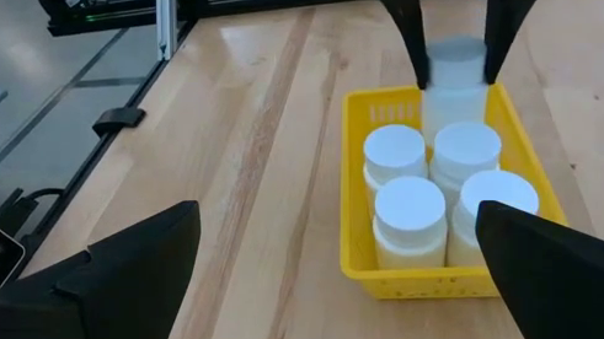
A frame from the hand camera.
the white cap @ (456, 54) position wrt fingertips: 0.08 m to the right, 0.02 m up and 0.15 m forward
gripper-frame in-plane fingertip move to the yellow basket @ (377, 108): 0.05 m to the right and 0.02 m down
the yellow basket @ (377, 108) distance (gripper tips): 0.20 m
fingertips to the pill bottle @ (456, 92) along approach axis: 0.14 m
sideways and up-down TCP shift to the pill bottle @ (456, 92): 0.09 m to the right and 0.00 m up
